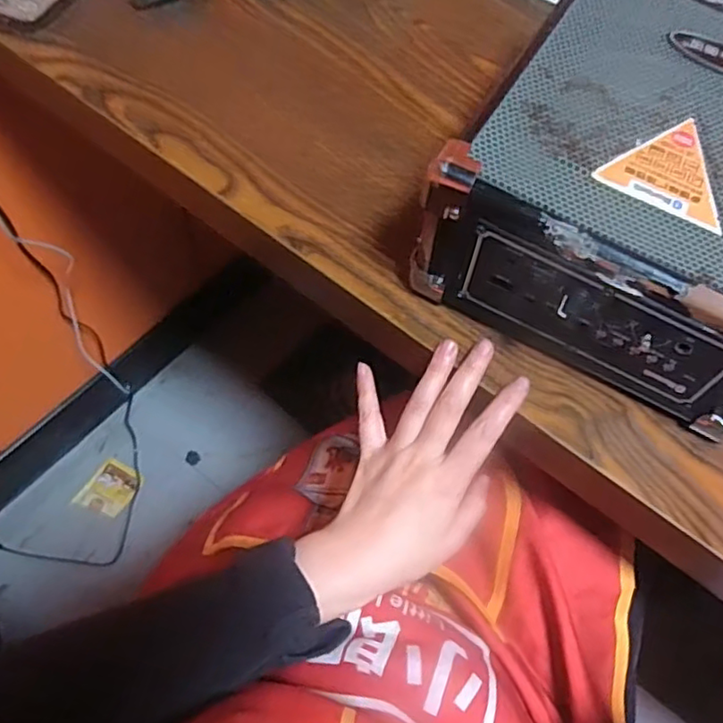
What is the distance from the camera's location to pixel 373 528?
344 millimetres

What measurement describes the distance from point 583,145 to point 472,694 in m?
0.301

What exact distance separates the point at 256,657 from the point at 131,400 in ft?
2.846

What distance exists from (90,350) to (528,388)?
30.57 inches

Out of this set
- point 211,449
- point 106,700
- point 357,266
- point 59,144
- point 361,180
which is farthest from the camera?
point 211,449

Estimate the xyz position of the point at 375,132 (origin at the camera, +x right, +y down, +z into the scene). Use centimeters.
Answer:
(1.2, -16.1, 45.5)

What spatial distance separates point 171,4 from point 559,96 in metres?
0.315

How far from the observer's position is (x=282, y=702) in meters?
0.300

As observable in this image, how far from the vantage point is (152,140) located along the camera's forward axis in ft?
1.419

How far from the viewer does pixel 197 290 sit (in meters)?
1.125

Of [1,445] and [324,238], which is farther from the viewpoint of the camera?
[1,445]

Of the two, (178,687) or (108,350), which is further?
(108,350)

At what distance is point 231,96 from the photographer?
46.5 cm

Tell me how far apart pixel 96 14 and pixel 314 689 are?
481mm

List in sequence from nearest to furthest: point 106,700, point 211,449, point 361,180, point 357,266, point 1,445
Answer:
point 106,700 < point 357,266 < point 361,180 < point 1,445 < point 211,449

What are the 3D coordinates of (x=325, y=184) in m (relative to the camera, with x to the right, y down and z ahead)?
(-0.022, -0.117, 0.430)

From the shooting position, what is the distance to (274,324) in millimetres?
1150

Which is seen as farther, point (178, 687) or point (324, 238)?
point (324, 238)

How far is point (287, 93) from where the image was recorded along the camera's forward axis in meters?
0.468

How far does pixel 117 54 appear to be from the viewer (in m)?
0.473

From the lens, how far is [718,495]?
331 mm

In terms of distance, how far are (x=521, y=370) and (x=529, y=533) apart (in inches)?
4.96

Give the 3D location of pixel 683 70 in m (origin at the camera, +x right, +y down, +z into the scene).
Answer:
(0.189, -0.169, 0.357)
